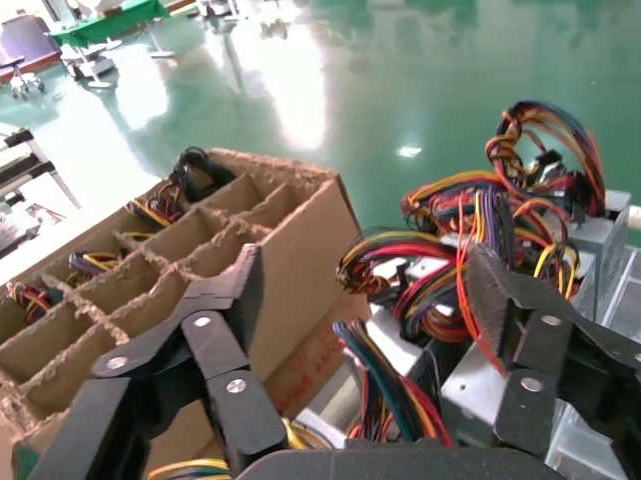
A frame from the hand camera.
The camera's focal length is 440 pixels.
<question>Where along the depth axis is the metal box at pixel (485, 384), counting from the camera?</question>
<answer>Approximately 31.6 cm.</answer>
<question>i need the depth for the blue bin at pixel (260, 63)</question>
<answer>Not in the image.</answer>
